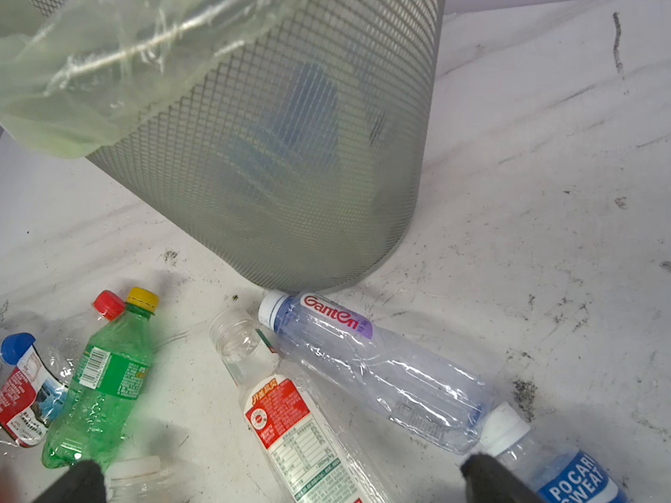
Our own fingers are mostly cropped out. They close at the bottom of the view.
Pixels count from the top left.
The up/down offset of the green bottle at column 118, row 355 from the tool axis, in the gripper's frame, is 14.0 cm down.
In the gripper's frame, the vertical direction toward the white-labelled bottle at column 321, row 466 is down.
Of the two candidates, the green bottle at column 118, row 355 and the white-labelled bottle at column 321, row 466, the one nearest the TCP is the white-labelled bottle.
